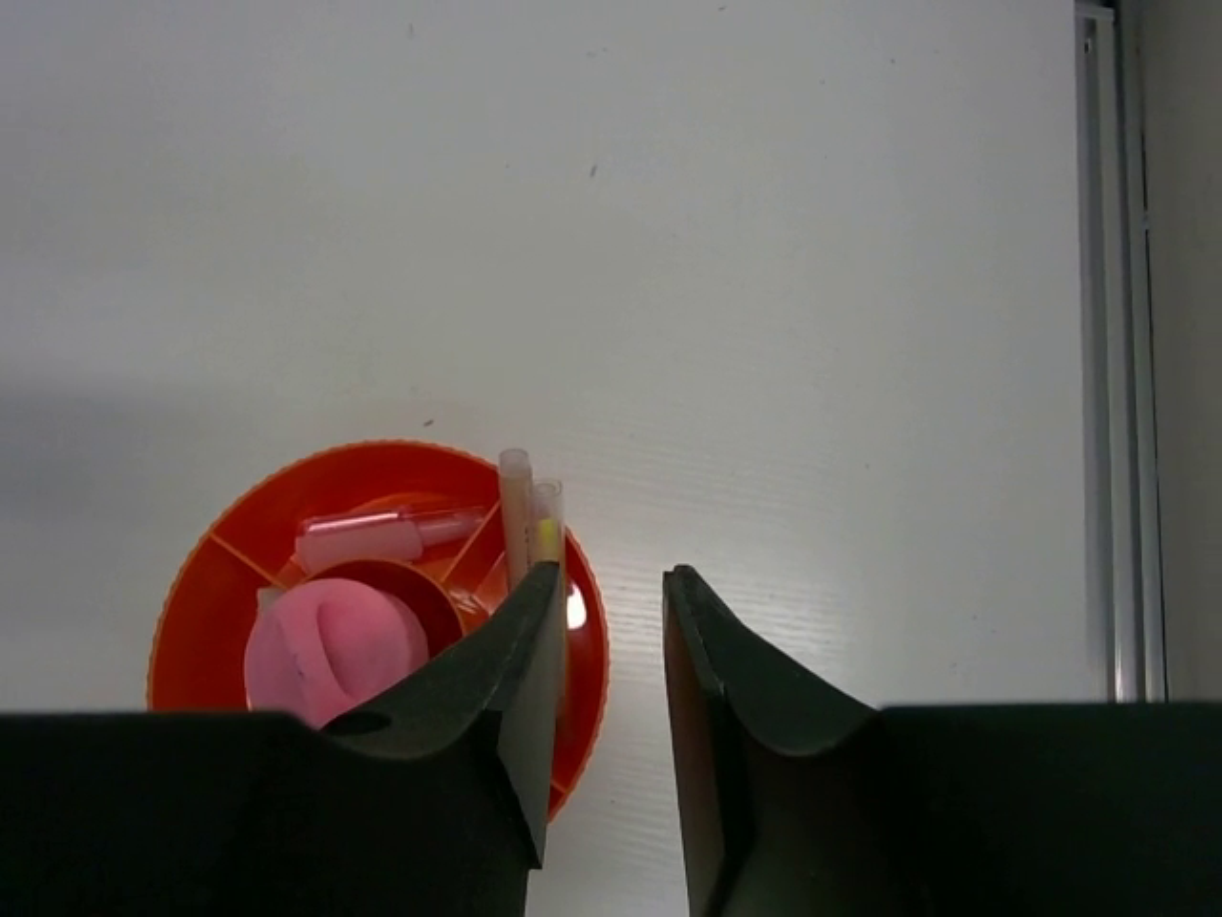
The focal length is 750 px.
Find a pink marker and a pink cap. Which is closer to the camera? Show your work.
Pink marker: pixel (388, 533), depth ≈ 27.5 cm
Pink cap: pixel (333, 640), depth ≈ 18.3 cm
Depths: 18.3 < 27.5
Closer to the camera: pink cap
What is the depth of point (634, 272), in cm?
39.0
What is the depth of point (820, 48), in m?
0.43
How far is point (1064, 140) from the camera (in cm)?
43.0
